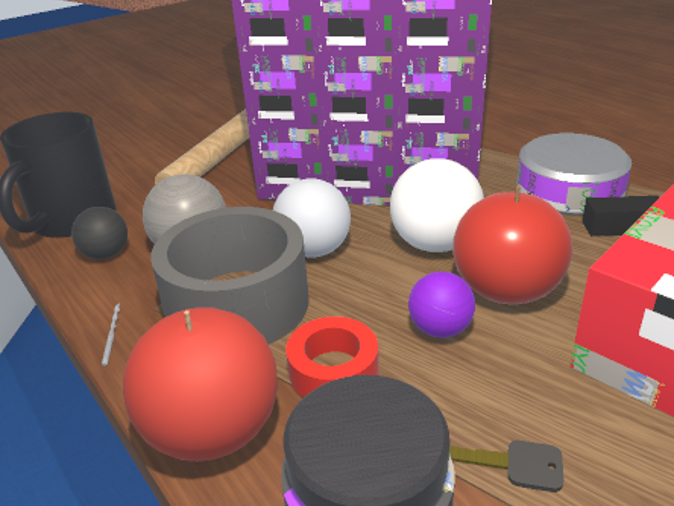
Out of the key at (519, 464) and the can at (573, 170), which is closer in?
the key
Would the ball at (99, 233) be farther from the viewpoint than pixel (560, 275)? Reply YES or NO.
YES
Between the ball at (99, 233) and the can at (573, 170), what's the distance?
14.0 in
What's the depth of pixel (525, 170) in this frame?
20.4 in
What depth would a depth sensor at the camera report for pixel (134, 260)?
19.3 in
Could you tell me how far apart pixel (525, 170) and pixel (327, 479) really are?
14.7 in
